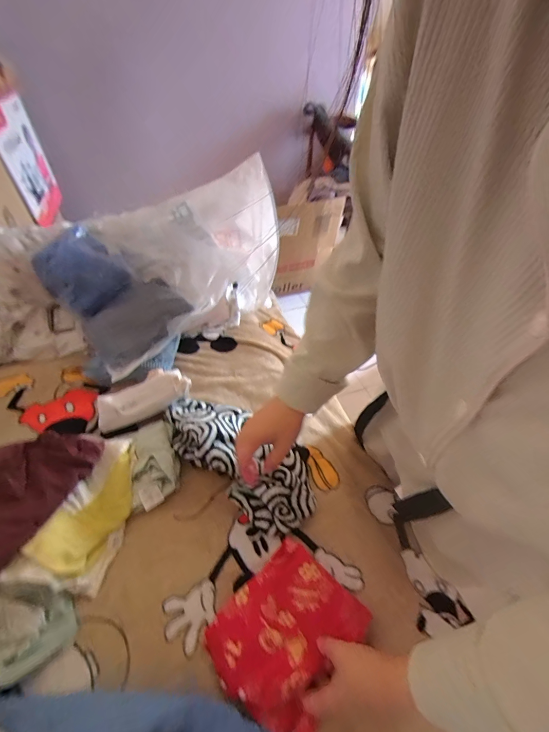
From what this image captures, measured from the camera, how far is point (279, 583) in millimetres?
407

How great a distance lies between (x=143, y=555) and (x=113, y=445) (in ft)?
0.573

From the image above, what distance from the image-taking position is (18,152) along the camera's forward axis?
103.6cm

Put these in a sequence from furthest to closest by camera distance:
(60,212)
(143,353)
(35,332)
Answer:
1. (60,212)
2. (35,332)
3. (143,353)

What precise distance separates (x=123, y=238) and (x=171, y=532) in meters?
0.631

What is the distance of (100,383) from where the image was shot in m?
0.641

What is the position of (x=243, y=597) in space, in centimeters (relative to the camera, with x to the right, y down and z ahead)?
(-4.0, 29.5, 40.5)

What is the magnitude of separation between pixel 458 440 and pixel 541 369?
91mm

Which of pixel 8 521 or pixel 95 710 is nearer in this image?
pixel 95 710

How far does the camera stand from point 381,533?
511 millimetres

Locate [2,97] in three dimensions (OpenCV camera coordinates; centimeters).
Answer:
(-81.8, -80.6, 95.4)

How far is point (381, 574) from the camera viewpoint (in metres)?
0.455

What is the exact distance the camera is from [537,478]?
0.631ft

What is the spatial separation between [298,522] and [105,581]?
0.273m

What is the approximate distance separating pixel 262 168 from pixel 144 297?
356 millimetres

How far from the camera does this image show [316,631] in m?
0.381

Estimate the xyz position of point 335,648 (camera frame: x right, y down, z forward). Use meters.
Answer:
(0.067, 0.309, 0.347)

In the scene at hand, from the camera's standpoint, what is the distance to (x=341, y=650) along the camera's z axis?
1.126 feet

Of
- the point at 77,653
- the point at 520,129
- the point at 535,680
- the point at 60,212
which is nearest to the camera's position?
the point at 520,129

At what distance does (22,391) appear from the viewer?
61.8 centimetres

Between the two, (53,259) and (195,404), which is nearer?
(195,404)

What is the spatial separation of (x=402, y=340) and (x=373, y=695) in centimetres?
34.7
